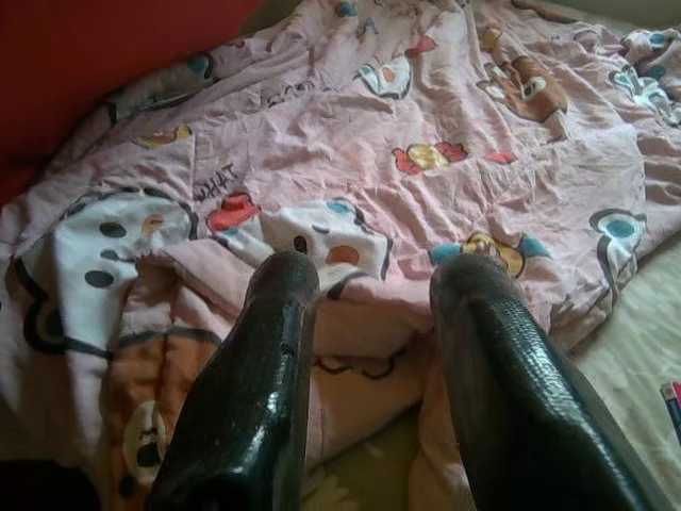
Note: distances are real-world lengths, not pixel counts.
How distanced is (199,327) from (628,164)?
49.9cm

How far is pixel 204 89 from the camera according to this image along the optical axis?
1.861 ft

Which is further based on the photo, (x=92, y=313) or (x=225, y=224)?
(x=225, y=224)

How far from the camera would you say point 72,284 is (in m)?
0.33

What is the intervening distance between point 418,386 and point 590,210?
29.9cm

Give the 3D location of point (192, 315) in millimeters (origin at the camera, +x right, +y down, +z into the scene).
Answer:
(-115, 44, 319)

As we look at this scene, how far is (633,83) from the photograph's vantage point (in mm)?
777

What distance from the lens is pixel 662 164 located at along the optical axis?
541mm

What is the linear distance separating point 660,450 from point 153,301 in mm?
415

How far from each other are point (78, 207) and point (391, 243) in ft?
0.96

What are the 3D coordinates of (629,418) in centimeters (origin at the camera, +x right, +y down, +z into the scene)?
(23.5, 13.5, 35.2)

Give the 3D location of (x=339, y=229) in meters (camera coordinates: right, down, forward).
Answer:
(-0.005, -0.023, 0.374)

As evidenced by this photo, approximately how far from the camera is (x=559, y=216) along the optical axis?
1.492 feet

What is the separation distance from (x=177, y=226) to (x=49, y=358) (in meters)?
0.14

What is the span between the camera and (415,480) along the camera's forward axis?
284 mm

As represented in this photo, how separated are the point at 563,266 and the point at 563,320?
0.182 feet

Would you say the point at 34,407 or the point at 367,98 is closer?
the point at 34,407

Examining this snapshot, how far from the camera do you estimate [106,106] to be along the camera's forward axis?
51.5 centimetres

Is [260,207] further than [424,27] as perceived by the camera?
No

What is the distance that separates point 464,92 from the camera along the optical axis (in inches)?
25.57

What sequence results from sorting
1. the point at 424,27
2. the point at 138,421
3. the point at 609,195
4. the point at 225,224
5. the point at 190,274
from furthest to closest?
the point at 424,27 → the point at 609,195 → the point at 225,224 → the point at 190,274 → the point at 138,421

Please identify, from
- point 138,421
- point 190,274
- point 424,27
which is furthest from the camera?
point 424,27

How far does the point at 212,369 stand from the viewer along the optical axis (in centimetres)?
6.2
